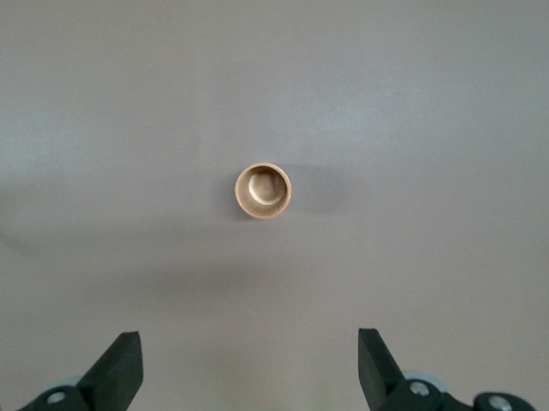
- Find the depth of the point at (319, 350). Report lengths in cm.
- about 68.7 centimeters
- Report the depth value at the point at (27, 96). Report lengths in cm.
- about 64.3 centimeters
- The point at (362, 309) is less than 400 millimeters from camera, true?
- no
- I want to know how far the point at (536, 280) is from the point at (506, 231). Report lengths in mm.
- about 109 millimeters
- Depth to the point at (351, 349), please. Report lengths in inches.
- about 26.9 inches
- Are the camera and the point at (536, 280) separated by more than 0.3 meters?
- yes
